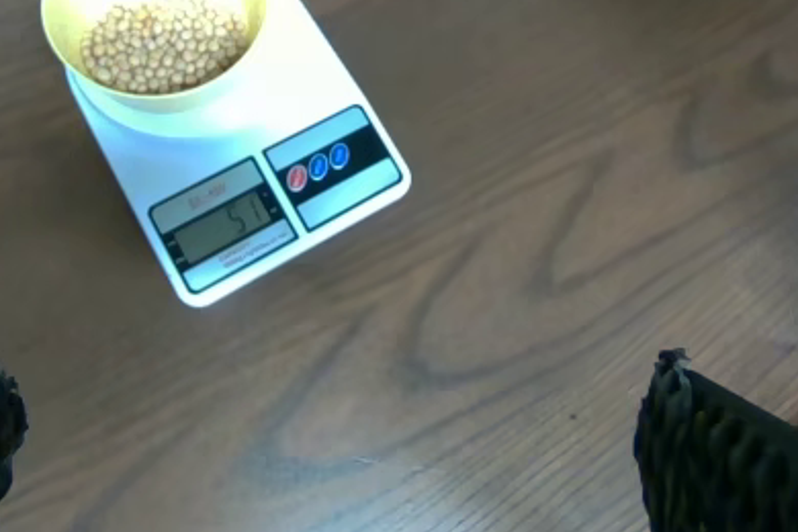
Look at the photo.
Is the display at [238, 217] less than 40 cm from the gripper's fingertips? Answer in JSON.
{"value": true}
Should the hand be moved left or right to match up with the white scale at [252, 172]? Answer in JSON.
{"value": "left"}
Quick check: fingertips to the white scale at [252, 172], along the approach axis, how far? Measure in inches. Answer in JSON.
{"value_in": 10.7}
